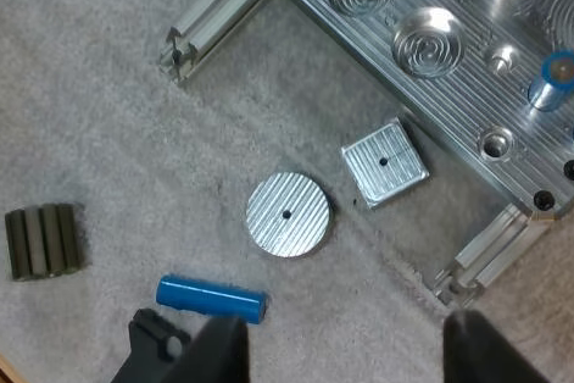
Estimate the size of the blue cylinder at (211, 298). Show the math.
Real size ≈ 6.6 cm
Endpoints: (158, 288), (264, 309)
Apparent size = √((264 - 158)² + (309 - 288)²) = 108 px
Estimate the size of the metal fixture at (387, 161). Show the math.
Real size ≈ 3.8 cm
Endpoints: (354, 180), (413, 147)
Apparent size = √((413 - 354)² + (180 - 147)²) = 68 px
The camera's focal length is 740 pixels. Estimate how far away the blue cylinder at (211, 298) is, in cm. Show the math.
Distance = focal length × real size / apparent size = 740 × 6.6 / 108 = 45.2 cm
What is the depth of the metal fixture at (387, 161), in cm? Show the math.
Distance = focal length × real size / apparent size = 740 × 3.8 / 68 = 41.4 cm
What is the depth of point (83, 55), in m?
0.495
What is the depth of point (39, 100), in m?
0.495
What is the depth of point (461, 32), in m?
0.403
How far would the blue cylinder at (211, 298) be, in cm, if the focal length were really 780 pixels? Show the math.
Distance = focal length × real size / apparent size = 780 × 6.6 / 108 = 47.7 cm
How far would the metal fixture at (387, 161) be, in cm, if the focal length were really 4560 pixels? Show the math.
Distance = focal length × real size / apparent size = 4560 × 3.8 / 68 = 254.8 cm
